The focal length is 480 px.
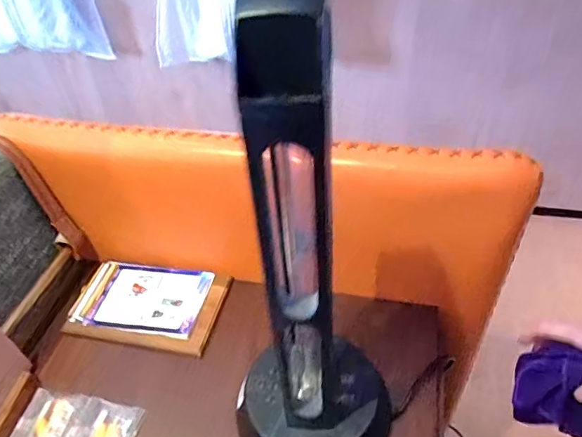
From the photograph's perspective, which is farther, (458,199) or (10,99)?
(10,99)

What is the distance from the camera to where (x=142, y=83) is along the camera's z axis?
5.925 ft

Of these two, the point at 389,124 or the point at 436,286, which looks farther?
the point at 389,124

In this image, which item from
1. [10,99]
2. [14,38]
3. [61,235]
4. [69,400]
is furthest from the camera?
[10,99]

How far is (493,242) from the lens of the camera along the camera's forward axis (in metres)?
0.51

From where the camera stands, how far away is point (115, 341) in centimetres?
57.4

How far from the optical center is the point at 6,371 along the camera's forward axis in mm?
507

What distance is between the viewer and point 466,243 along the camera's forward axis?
0.51m

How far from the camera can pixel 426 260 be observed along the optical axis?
0.54 metres

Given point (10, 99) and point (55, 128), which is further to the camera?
point (10, 99)

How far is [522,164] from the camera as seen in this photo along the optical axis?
1.492ft

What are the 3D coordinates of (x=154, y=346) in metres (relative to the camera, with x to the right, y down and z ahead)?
(-0.161, 0.152, 0.566)

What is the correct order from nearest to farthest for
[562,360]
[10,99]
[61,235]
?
[562,360]
[61,235]
[10,99]

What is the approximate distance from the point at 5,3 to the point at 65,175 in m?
1.38

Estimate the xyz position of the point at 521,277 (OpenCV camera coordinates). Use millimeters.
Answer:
(893, 227, 1848)

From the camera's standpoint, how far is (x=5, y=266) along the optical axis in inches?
22.34

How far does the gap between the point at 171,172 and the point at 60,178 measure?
14.8 cm

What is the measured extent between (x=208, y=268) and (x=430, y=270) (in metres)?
0.28

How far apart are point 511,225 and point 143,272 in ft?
1.50

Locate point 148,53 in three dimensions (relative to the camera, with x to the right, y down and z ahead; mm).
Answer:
(-499, -577, 1681)

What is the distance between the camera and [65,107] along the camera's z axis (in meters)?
1.93

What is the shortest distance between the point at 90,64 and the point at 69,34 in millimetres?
124

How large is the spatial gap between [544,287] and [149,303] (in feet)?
5.57
